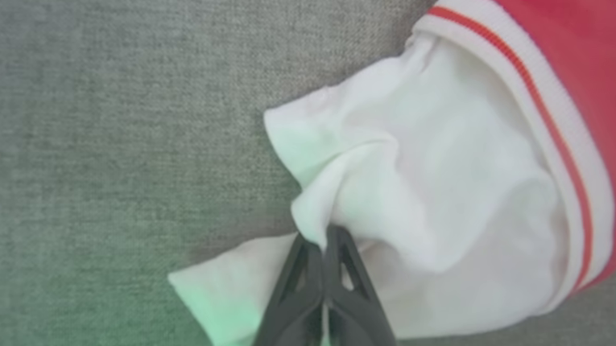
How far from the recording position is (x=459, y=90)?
0.095 meters

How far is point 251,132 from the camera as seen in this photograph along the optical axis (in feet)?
0.333

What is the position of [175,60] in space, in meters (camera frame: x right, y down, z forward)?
(-0.033, -0.028, 0.099)

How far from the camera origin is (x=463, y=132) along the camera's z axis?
0.310ft

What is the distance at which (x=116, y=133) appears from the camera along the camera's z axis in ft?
0.314

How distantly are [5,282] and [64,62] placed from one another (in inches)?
2.05

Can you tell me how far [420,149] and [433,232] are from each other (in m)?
0.021

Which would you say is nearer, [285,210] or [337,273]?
[337,273]

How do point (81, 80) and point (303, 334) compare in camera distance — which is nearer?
point (303, 334)

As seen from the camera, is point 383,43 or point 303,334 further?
point 383,43

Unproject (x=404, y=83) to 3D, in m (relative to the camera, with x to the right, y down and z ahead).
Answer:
(0.024, -0.022, 0.097)

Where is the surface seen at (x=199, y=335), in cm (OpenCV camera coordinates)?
(-2.7, 4.0, 9.8)

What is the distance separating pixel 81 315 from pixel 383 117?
0.280 ft

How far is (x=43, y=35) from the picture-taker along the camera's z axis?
0.307ft

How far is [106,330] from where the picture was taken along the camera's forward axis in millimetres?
94

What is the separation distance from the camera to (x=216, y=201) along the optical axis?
0.099 metres

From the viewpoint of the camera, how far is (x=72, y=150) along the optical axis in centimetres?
9.4

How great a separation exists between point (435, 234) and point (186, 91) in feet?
0.231

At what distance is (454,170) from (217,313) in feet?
0.216

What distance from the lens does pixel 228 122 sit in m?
0.100

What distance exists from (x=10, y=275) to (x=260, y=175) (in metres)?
0.061
